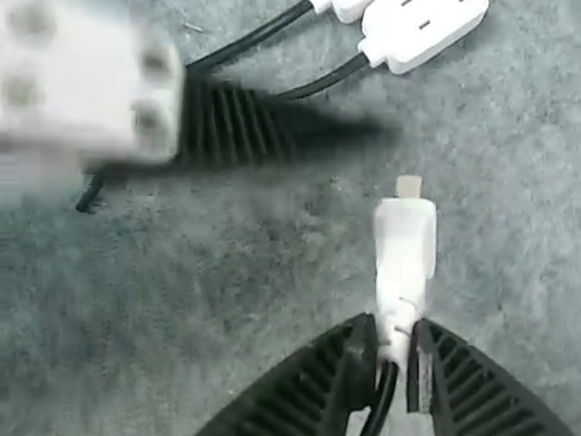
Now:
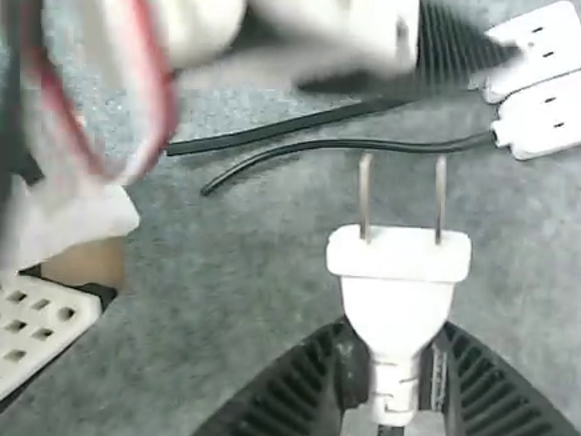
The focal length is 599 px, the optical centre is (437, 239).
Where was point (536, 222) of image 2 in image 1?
[428, 135]
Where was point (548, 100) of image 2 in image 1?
[406, 2]
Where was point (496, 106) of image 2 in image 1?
[356, 24]
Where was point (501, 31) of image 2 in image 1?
out of view
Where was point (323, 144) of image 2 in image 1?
hidden
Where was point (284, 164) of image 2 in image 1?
hidden
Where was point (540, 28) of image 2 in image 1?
out of view
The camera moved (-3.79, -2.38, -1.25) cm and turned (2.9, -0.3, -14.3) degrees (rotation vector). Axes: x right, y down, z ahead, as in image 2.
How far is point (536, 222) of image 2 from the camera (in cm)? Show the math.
Same point in image 1: (428, 135)
Lens distortion: small
Without the rotation = (428, 135) rotated by (-2.9, 0.3, 14.3) degrees = (453, 167)
Disparity in x = 453 - 536 = -83 px
Pixels from centre = 453 - 437 = 16 px
Depth = (focal length * move right - pixels from centre * move ahead) / disparity = (599 * (-3.79) - 16 * (-1.25)) / (-83) = (-2270.21 - (-20)) / (-83) = -2250.21 / (-83) = 27.1 cm
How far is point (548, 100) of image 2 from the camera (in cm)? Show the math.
Same point in image 1: (406, 2)
Lens distortion: small
Without the rotation = (406, 2) rotated by (-2.9, 0.3, 14.3) degrees = (464, 36)
Disparity in x = 464 - 548 = -84 px
Pixels from centre = 464 - 437 = 27 px
Depth = (focal length * move right - pixels from centre * move ahead) / disparity = (599 * (-3.79) - 27 * (-1.25)) / (-84) = (-2270.21 - (-33.75)) / (-84) = -2236.46 / (-84) = 26.6 cm
